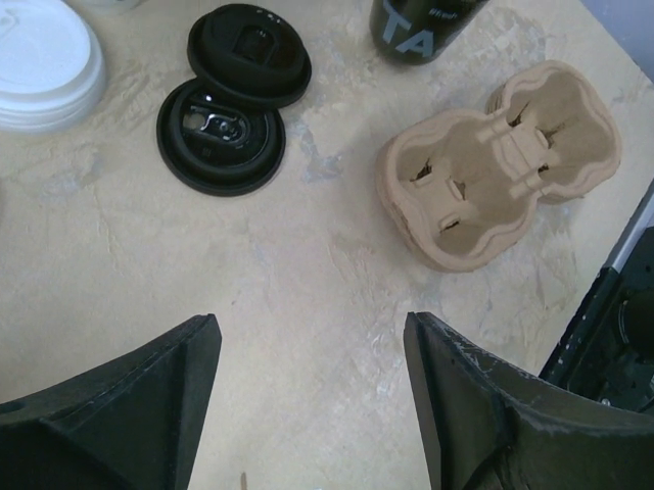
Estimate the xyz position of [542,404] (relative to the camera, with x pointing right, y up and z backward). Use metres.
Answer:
(0.038, -0.028, -0.076)

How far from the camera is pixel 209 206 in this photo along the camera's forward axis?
306 mm

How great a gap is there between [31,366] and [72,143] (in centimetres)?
14.1

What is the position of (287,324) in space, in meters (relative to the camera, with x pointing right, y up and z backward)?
(-0.027, -0.055, -0.306)

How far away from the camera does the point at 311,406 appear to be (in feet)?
0.985

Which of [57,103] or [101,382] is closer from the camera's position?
[101,382]

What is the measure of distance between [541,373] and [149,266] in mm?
322

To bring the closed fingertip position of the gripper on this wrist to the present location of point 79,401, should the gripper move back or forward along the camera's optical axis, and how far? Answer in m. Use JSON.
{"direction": "back", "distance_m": 0.072}

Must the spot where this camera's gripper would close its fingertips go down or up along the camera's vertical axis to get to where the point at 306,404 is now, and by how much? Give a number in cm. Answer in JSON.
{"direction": "down", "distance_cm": 8.3}

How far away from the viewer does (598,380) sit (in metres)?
0.361

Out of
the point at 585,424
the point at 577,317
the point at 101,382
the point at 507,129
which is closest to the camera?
the point at 585,424

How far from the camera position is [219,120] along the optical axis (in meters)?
0.301

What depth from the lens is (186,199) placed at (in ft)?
0.992

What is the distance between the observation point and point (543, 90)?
352mm

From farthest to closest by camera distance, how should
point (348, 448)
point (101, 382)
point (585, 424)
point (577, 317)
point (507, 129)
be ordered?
point (577, 317) > point (507, 129) > point (348, 448) > point (101, 382) > point (585, 424)

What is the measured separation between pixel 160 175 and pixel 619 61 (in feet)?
1.558

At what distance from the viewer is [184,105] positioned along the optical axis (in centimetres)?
29.4

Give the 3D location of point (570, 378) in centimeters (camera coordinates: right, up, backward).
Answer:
(20.0, -10.9, -35.2)

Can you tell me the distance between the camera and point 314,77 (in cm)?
34.8

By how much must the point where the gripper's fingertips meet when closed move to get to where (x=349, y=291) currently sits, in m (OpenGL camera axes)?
(0.021, -0.008, -0.176)

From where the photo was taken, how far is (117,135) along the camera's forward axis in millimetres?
297

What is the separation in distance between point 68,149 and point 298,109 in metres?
0.161

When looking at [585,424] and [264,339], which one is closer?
[585,424]

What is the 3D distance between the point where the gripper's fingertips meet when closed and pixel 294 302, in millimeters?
164

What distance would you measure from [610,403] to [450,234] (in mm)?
206

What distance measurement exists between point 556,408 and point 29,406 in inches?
3.50

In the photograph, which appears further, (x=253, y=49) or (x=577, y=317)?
(x=577, y=317)
